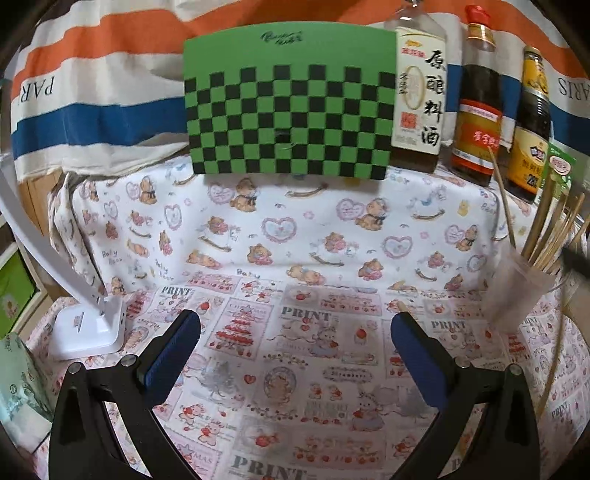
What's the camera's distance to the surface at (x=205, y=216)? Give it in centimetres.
23.4 centimetres
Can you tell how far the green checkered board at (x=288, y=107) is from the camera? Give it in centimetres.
14.8 centimetres
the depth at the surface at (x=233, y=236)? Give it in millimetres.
246 millimetres
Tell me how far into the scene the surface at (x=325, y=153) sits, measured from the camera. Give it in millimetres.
167 millimetres
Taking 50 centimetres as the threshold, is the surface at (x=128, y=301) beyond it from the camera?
Nope
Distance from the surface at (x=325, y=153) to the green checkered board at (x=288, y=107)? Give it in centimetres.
4.6 centimetres
